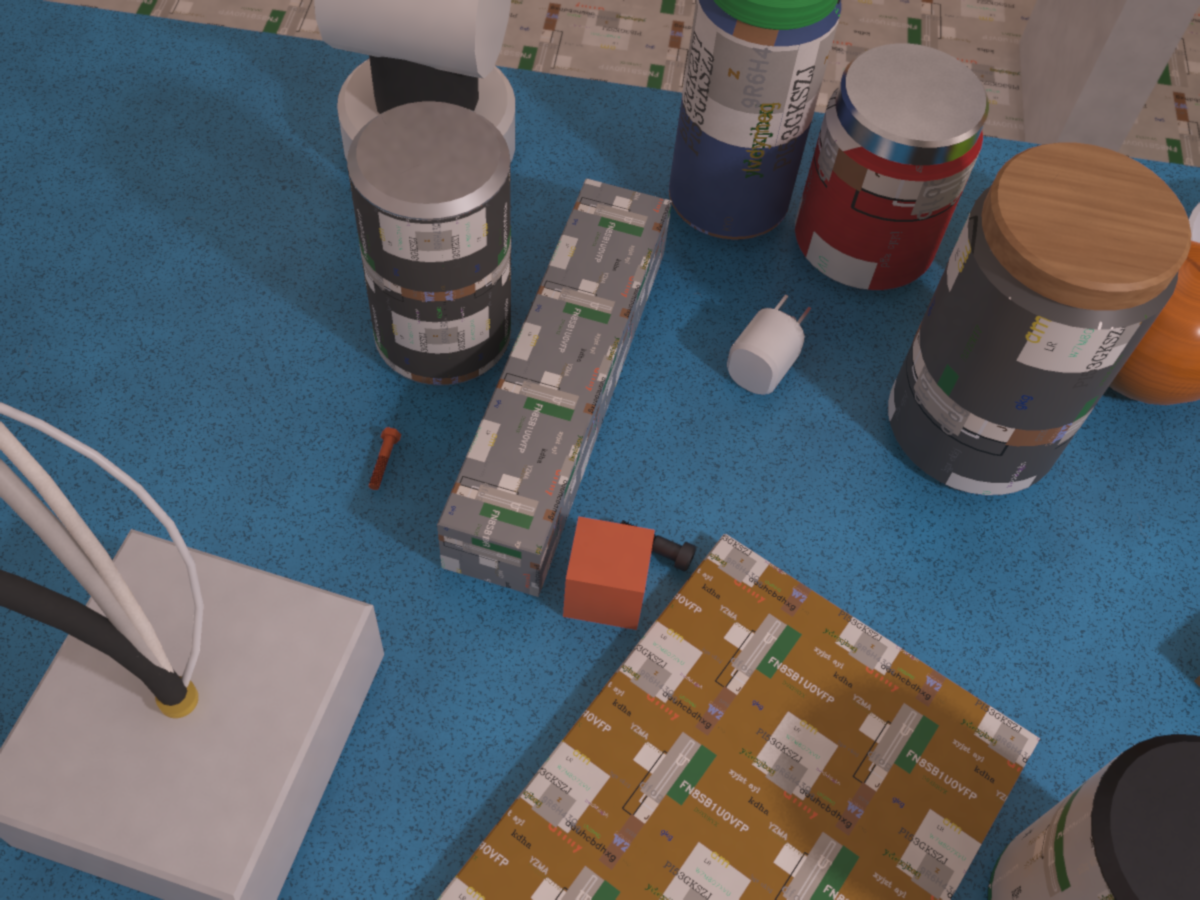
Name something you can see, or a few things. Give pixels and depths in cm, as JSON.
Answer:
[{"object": "block", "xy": [607, 573], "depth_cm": 50.1}, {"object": "can", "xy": [435, 239], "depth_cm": 49.9}]

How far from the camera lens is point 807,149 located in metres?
0.69

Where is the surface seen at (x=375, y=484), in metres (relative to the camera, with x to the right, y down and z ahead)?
(-0.100, 0.015, 0.552)

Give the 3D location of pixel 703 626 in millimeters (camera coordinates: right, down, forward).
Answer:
(43, 74, 519)

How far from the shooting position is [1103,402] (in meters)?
0.61

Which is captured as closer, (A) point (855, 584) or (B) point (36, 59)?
(A) point (855, 584)

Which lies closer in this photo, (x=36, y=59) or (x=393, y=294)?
(x=393, y=294)

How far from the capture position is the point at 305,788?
454 mm

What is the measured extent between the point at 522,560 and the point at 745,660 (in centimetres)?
10.1

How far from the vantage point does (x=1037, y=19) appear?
191.4 centimetres

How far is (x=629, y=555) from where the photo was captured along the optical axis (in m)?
0.51

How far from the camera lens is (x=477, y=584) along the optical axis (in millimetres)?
535

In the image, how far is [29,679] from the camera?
1.643 ft

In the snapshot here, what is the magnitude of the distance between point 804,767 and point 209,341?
1.112 ft

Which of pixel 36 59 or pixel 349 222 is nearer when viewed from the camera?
pixel 349 222

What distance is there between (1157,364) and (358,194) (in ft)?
1.18

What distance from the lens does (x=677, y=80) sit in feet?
6.27

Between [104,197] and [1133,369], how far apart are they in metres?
0.52
